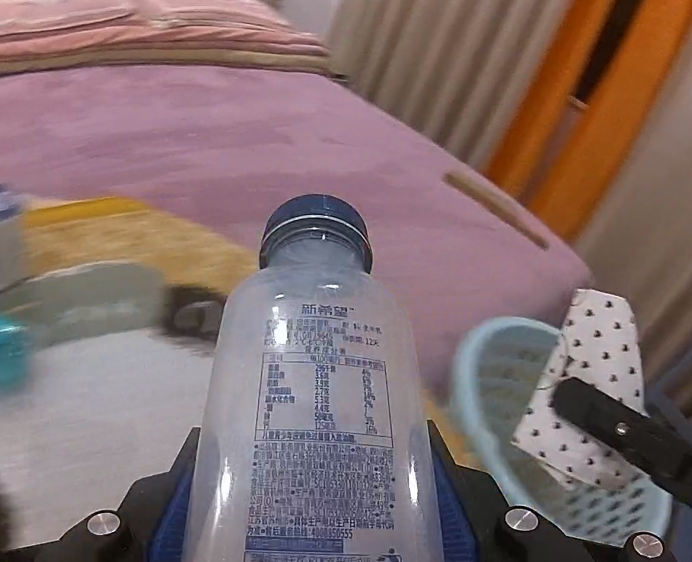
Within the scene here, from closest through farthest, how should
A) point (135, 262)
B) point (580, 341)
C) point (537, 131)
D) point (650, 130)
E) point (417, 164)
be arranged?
point (580, 341) < point (135, 262) < point (417, 164) < point (650, 130) < point (537, 131)

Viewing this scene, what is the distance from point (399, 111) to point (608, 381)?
2306mm

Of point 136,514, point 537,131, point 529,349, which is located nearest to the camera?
point 136,514

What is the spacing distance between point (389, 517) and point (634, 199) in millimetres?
1880

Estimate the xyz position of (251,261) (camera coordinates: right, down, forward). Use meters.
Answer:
(-0.068, -0.015, 0.319)

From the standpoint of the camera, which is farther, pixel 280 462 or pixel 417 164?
pixel 417 164

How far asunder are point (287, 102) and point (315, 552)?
56.53 inches

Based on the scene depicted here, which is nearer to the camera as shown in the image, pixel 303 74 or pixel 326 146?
pixel 326 146

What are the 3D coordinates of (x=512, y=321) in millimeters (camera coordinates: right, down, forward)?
(172, 38, 437)

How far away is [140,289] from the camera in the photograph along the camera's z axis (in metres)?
0.264

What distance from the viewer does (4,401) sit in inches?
6.87

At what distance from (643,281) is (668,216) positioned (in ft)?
0.953

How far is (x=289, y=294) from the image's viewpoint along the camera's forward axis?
0.398 feet

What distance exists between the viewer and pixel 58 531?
5.62 inches

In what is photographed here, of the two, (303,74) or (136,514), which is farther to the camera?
(303,74)

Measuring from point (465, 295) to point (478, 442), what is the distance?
0.514 meters

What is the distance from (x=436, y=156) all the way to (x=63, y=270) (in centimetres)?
131.4

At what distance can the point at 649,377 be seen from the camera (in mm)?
1555

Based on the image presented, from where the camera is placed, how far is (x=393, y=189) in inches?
41.04

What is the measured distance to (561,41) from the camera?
1.587 metres

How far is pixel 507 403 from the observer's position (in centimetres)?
50.2

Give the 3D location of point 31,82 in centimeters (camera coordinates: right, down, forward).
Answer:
(-88.0, -60.1, 96.5)

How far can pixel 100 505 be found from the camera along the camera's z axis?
161 mm
